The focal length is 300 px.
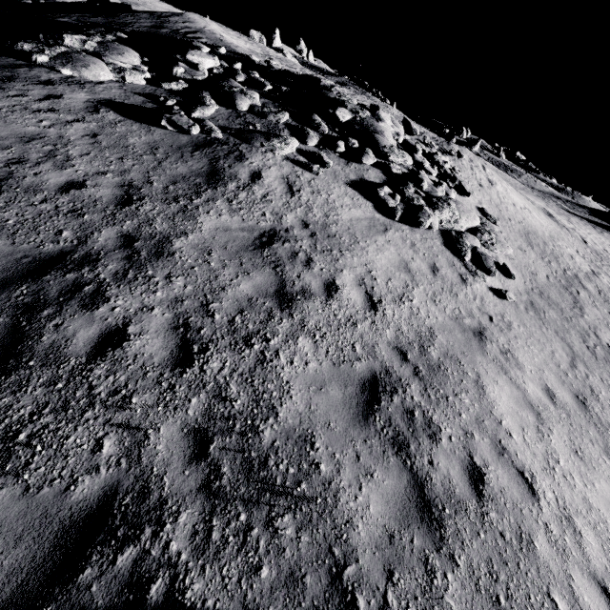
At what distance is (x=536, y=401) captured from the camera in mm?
6785

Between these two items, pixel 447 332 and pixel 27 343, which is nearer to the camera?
pixel 27 343

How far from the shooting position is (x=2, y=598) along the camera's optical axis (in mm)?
2588

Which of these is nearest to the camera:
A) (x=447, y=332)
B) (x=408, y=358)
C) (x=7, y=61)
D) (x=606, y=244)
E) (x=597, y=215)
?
(x=408, y=358)

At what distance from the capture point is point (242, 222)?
287 inches

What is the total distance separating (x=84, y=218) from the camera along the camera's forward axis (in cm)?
592

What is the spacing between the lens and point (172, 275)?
218 inches

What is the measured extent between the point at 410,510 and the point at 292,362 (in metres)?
2.60

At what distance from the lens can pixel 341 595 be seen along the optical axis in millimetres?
3195

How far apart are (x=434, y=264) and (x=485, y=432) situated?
5234 mm

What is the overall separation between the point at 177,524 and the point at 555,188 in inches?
4099

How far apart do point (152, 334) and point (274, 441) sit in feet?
7.98

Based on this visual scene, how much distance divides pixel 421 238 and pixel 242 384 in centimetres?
791

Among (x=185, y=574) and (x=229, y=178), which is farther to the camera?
(x=229, y=178)

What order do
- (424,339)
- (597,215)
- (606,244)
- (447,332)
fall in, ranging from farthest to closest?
1. (597,215)
2. (606,244)
3. (447,332)
4. (424,339)

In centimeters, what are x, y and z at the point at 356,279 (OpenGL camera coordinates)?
(123, 60, -725)

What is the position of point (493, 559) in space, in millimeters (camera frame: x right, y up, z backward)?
(2415, -3258, -3912)

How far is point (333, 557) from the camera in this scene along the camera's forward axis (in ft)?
11.2

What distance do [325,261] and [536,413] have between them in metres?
5.59

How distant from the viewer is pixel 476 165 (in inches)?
731

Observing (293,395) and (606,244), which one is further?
(606,244)

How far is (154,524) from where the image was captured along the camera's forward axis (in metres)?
3.19

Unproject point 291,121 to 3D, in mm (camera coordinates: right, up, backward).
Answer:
(-513, 6805, -11312)
